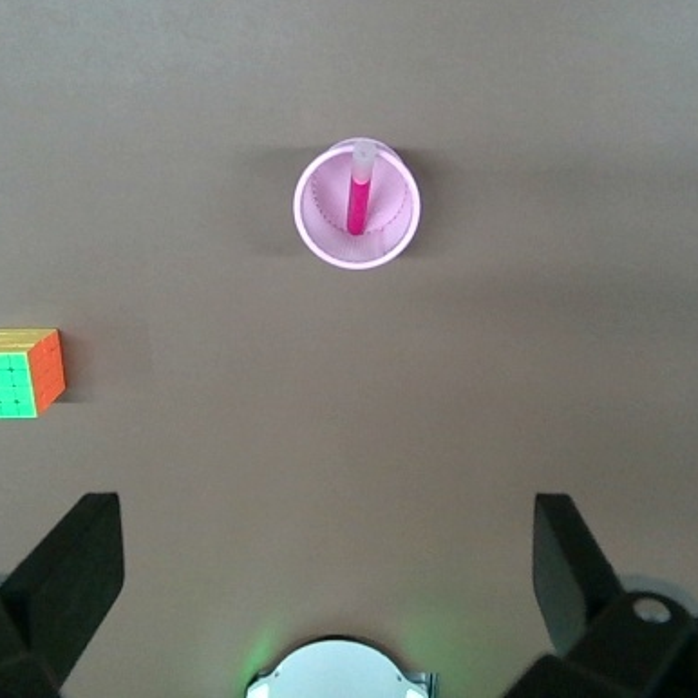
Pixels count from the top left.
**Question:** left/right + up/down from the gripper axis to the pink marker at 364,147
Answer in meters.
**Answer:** Move the gripper 0.004 meters right and 0.119 meters up.

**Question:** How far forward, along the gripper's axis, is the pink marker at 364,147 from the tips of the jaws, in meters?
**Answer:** Estimated 0.332 meters.

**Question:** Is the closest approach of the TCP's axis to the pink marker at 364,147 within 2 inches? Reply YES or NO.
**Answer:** NO

